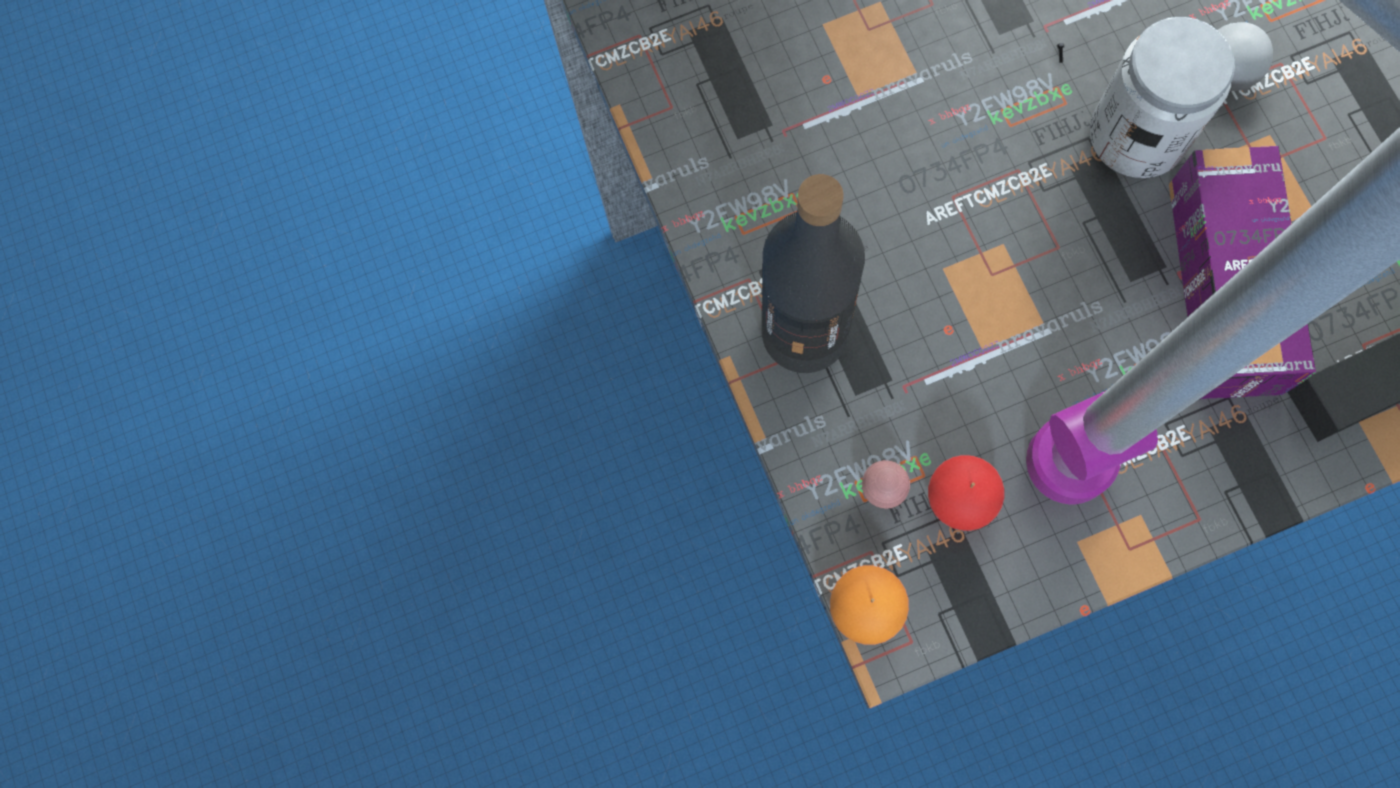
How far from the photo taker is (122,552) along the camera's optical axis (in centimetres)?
187.9

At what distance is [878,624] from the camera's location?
104.6cm

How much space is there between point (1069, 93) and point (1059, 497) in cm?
37.9

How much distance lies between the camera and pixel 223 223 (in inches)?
78.71

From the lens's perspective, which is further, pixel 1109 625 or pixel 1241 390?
pixel 1109 625

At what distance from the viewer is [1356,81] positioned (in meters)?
1.203

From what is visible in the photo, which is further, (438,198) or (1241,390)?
(438,198)

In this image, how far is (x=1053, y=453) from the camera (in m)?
1.089

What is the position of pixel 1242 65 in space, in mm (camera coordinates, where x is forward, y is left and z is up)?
(1156, -471, 285)

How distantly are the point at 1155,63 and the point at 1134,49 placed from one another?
0.020 meters

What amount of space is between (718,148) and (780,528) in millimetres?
762

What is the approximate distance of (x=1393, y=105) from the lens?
1.196m

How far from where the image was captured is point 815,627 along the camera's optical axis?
71.33 inches

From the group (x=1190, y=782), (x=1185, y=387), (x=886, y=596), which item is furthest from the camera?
(x=1190, y=782)

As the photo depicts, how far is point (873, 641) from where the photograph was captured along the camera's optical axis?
1.058 metres

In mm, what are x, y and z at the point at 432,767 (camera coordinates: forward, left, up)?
(1786, 359, -501)

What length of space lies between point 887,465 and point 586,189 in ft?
3.334

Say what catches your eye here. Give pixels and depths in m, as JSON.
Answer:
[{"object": "bottle", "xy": [811, 279], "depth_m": 0.954}]
